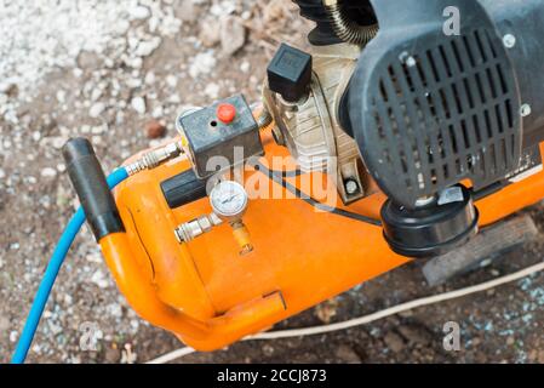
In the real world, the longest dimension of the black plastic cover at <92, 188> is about eleven centimetres.
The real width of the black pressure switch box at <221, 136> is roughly eight centimetres.
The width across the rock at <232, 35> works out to four centimetres.
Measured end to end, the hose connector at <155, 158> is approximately seven centimetres.
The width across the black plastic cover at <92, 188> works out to three centimetres.
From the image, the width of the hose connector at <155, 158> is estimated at two centimetres.
